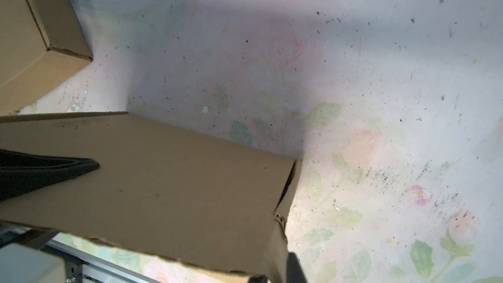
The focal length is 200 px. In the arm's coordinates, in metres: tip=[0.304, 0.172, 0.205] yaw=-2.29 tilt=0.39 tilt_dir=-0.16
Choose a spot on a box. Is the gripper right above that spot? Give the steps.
Box: pixel (36, 50)
Going straight down, the gripper lands at: (282, 228)
Gap right in the picture ~ -0.347 m
Gap up in the picture ~ 0.148 m
Picture right, in the arm's axes = (cos(yaw), sin(yaw)) = (cos(-2.29), sin(-2.29)) = (-0.659, -0.752)
Picture up, in the arm's axes = (-sin(yaw), cos(yaw)) = (0.752, -0.659)
Move = gap right * picture right + gap up * picture up = -0.347 * (-0.659, -0.752) + 0.148 * (0.752, -0.659) = (0.340, 0.163) m
Goal = tip + move = (0.304, 0.172) + (0.340, 0.163) = (0.644, 0.335) m
Length of the move = sqrt(0.340**2 + 0.163**2) = 0.377 m
Lined up (within 0.02 m)? 0.377 >= 0.02, so no
